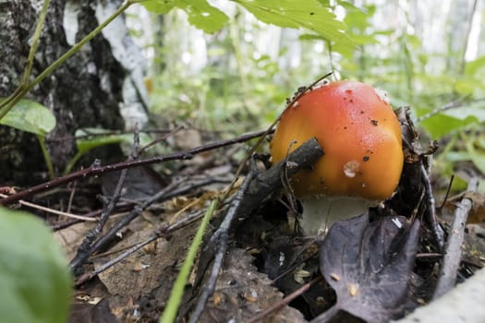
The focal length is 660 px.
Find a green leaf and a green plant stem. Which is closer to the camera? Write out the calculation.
Green leaf: pixel (442, 120), depth: about 45.8 cm
Green plant stem: pixel (46, 157), depth: about 37.5 cm
Comparison: 37.5 < 45.8
Closer: green plant stem
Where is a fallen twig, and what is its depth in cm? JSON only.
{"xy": [131, 216], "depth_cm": 33.1}
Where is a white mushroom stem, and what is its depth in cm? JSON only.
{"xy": [330, 211], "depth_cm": 31.5}
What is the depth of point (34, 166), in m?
0.396
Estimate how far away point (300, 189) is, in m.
0.304
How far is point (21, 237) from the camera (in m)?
0.194
